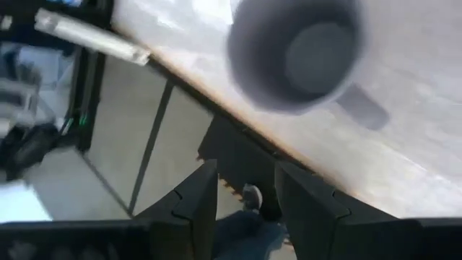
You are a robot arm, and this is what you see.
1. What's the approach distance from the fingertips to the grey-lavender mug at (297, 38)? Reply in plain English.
5.8 inches along the approach axis.
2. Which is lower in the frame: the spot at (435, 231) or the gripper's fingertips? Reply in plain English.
In the frame, the spot at (435, 231) appears lower than the gripper's fingertips.
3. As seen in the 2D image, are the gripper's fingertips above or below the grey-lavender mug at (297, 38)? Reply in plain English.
In the 2D image, the gripper's fingertips are below the grey-lavender mug at (297, 38).
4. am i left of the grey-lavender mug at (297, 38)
yes
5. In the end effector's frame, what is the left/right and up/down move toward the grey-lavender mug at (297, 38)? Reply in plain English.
Move the gripper 2.2 inches right and 2.3 inches up.
